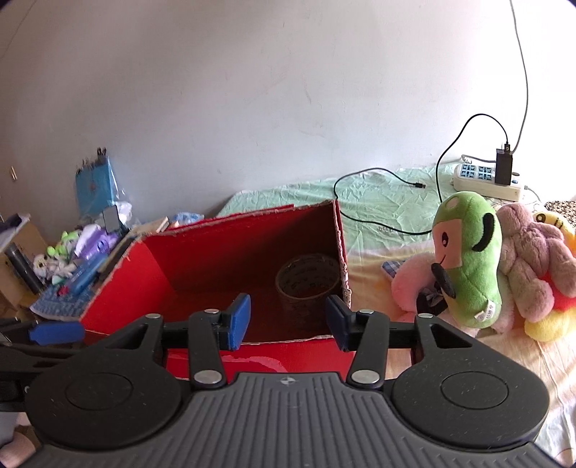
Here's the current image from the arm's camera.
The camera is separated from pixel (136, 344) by 0.07 m.
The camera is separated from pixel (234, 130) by 0.68 m.
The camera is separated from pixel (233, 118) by 0.66 m.
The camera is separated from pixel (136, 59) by 0.58 m.
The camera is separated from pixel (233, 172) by 0.75 m.
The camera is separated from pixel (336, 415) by 0.04 m.
